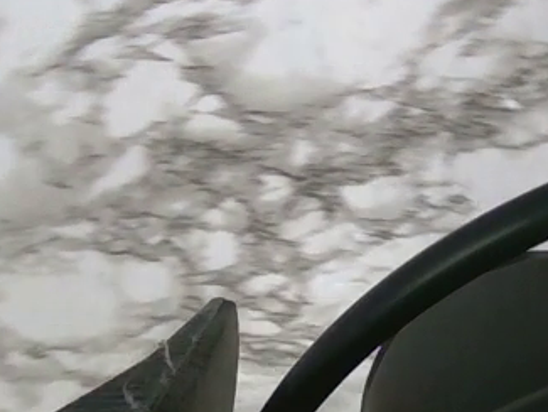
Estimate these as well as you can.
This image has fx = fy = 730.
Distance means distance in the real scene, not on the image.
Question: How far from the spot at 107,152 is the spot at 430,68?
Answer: 18.7 centimeters.

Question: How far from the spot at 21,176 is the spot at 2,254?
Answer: 4.6 centimeters.

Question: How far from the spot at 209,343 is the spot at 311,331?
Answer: 26.5 centimeters.

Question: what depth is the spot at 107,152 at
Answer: 42.8 centimeters.

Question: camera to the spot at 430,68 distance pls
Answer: 38.2 centimeters.

